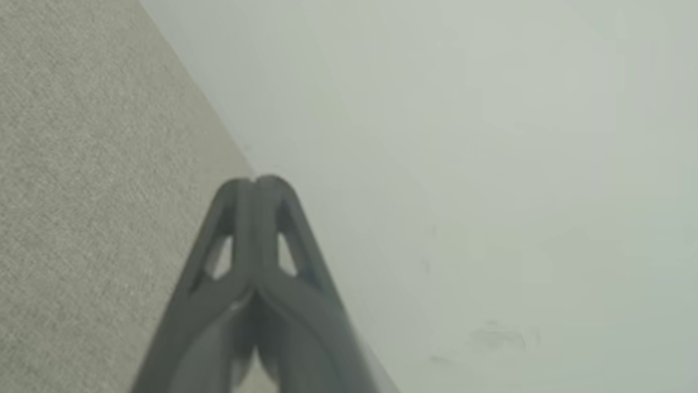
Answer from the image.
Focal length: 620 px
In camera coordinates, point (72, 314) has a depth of 233 mm.
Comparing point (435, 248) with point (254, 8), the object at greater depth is point (435, 248).
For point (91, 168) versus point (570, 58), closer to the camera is point (91, 168).
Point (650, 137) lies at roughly 743 mm from the camera.
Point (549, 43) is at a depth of 661 mm.
